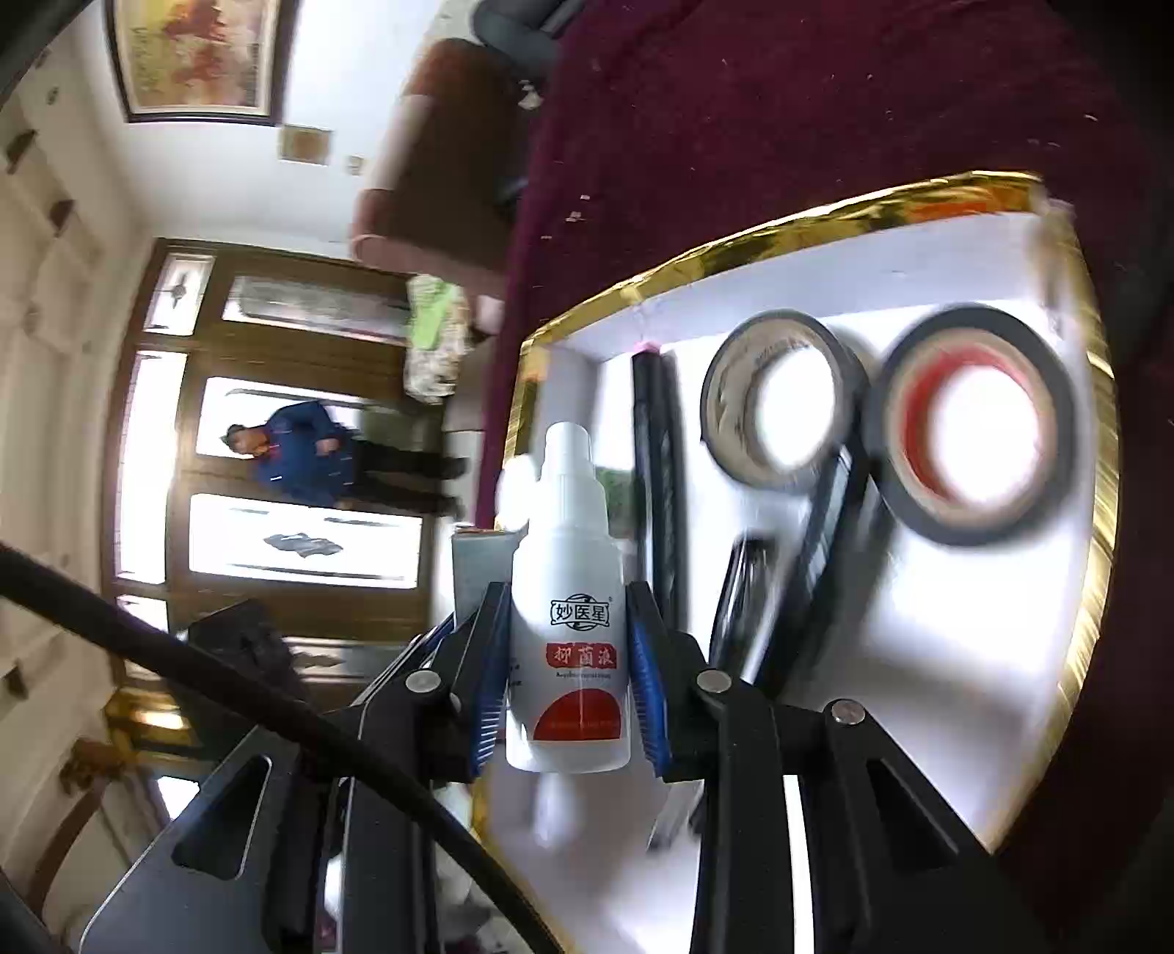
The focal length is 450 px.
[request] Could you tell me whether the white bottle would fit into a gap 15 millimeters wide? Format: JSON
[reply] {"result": false}
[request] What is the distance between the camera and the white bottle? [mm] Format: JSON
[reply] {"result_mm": 98}
